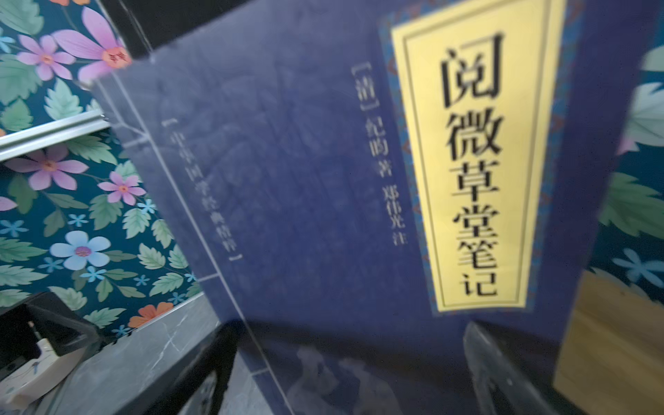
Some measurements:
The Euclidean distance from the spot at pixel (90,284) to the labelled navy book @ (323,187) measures 74.7 cm.
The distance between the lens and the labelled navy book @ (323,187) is 6.9 cm.
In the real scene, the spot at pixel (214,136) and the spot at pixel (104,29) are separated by 55.5 cm, point to point.
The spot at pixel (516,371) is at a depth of 6.8 cm.
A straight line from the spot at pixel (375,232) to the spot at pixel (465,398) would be 8.4 cm long.
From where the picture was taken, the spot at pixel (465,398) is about 9.8 cm away.
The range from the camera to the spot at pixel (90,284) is 52.1 cm.
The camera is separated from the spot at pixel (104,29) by 39.3 cm.
